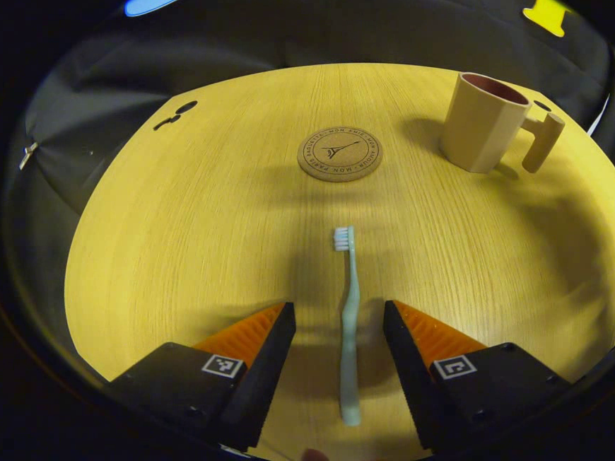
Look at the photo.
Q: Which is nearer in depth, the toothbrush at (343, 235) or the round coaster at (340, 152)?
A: the toothbrush
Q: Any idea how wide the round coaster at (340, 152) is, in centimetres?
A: 9.0 cm
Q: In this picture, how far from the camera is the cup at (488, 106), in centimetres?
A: 13.8 cm
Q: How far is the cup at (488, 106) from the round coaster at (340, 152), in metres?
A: 0.158 m
